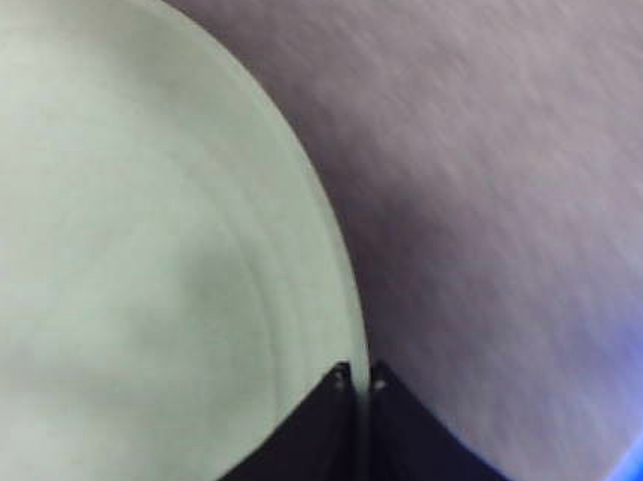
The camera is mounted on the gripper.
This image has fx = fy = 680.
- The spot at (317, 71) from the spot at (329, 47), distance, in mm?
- 8 mm
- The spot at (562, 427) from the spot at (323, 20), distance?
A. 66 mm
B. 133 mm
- B
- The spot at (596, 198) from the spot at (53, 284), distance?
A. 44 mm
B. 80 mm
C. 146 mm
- C
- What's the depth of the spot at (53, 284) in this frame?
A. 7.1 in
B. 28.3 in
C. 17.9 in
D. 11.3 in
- A
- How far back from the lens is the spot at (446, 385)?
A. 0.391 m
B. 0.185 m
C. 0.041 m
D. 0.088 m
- B
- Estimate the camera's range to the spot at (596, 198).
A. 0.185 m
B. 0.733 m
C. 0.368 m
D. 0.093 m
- A
